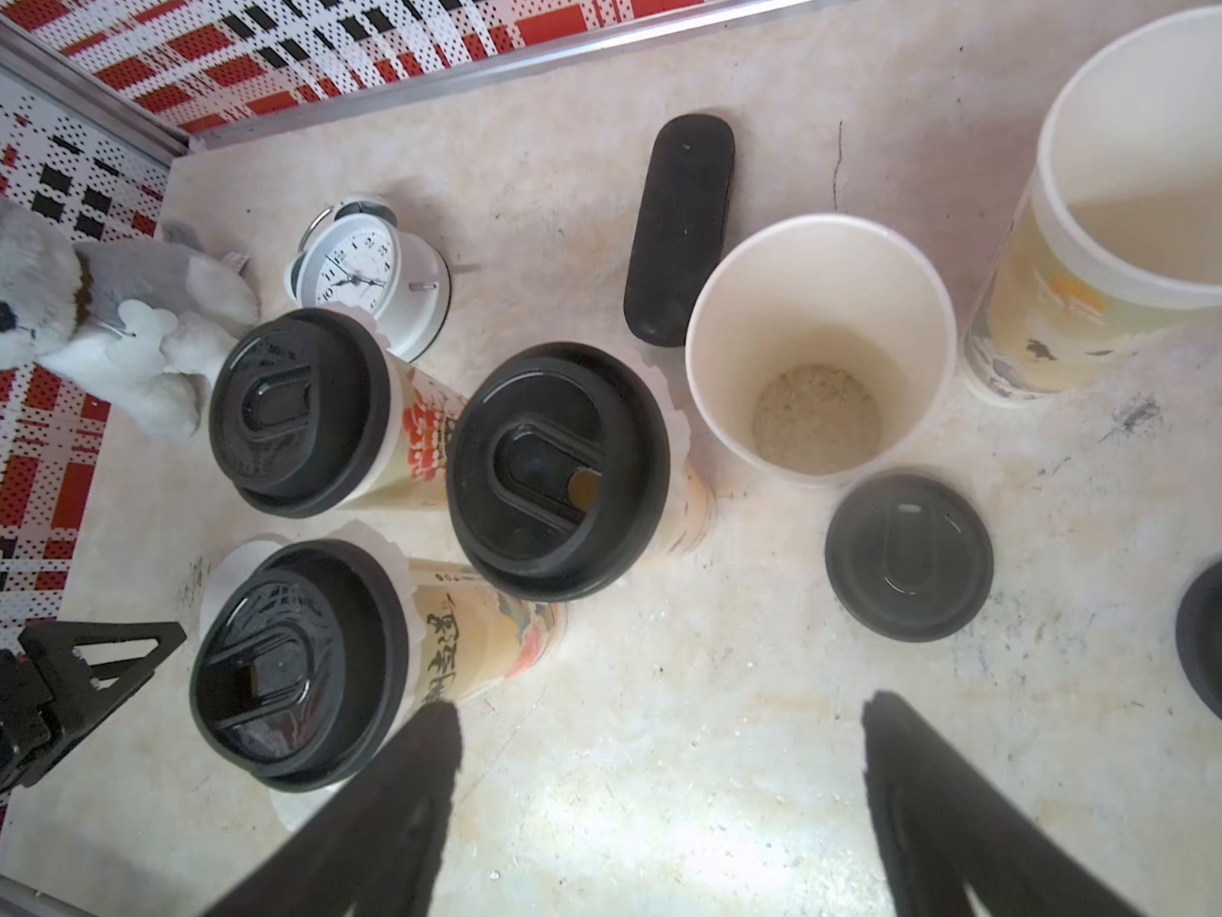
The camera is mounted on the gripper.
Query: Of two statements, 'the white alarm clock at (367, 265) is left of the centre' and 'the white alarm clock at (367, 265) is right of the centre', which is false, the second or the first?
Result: the second
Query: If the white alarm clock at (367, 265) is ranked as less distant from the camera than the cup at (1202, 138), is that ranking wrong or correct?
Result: wrong
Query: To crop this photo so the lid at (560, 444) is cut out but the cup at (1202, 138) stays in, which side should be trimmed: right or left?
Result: left
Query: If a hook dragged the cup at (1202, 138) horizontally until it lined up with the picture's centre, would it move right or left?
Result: left
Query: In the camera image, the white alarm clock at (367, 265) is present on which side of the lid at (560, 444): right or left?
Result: left
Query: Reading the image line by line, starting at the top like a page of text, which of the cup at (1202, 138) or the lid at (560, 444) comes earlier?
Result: the cup
